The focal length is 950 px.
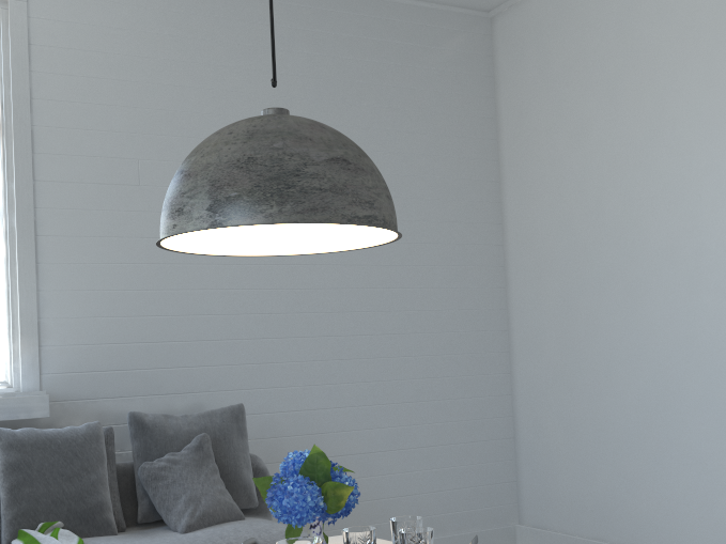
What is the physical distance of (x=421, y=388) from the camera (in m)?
6.13

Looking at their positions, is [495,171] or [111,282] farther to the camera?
[495,171]

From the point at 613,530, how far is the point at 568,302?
1418 millimetres

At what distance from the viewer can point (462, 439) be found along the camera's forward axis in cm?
623

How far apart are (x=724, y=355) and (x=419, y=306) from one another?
2059 millimetres

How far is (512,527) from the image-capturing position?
6.31 meters

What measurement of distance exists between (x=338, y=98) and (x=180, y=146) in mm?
1098

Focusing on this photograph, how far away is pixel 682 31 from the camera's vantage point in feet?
16.7

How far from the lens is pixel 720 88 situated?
484 centimetres

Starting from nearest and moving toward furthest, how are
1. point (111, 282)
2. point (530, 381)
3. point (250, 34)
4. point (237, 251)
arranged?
point (237, 251), point (111, 282), point (250, 34), point (530, 381)

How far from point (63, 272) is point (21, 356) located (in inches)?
19.7

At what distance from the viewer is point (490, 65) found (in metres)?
6.66

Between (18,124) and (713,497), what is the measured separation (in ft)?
13.7

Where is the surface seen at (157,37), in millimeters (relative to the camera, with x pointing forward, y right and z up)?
(5598, -1176, 1342)

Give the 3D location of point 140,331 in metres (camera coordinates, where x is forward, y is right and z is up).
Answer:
(5.36, -1.24, -0.34)

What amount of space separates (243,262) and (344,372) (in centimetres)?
93

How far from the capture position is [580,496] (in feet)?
19.0

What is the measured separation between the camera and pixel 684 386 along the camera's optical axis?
5.03 m

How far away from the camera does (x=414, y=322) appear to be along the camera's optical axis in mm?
6162

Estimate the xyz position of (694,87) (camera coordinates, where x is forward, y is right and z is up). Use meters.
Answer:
(5.00, 1.76, 0.98)

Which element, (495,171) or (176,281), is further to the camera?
(495,171)

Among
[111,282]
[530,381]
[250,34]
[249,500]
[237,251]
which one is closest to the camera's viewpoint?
[237,251]

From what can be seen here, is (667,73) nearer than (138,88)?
Yes
